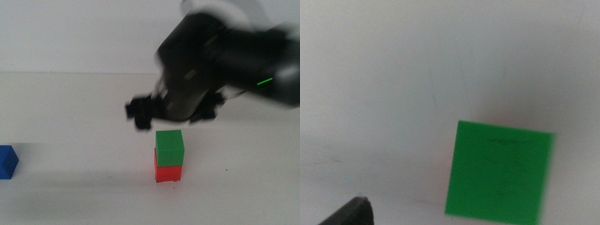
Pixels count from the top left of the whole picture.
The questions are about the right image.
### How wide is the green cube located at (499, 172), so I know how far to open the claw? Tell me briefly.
The green cube located at (499, 172) measures 1.9 inches across.

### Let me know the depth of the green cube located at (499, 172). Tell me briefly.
The green cube located at (499, 172) has a depth from the camera of 7.6 inches.

